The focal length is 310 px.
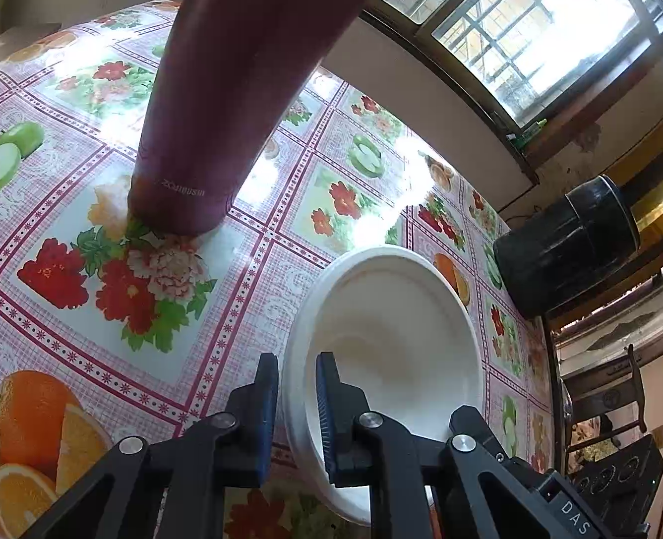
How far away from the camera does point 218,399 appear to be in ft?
0.404

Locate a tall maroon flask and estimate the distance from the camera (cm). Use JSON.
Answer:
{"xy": [221, 105], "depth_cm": 9.9}

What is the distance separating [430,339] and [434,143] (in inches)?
43.67

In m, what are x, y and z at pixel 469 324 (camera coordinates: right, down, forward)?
(0.086, 0.032, 0.173)

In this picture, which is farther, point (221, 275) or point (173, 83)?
point (221, 275)

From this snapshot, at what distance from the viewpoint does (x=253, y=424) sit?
7.3 cm

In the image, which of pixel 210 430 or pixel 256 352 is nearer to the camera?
pixel 210 430

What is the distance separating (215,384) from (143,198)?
0.101 m

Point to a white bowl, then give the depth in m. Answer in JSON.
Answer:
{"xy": [389, 333], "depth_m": 0.171}

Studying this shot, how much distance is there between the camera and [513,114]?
3.454 ft

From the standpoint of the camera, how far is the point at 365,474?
6.4cm

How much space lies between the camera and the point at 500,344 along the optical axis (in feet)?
1.046

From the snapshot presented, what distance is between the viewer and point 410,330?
0.173m

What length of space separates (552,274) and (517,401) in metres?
0.196

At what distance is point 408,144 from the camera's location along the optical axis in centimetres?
42.7

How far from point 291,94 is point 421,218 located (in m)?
0.251

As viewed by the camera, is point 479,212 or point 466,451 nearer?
point 466,451

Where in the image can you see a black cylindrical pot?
(568, 244)

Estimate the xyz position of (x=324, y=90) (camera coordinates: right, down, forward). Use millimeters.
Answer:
(-4, -239, 361)

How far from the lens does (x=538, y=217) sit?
1.281 ft
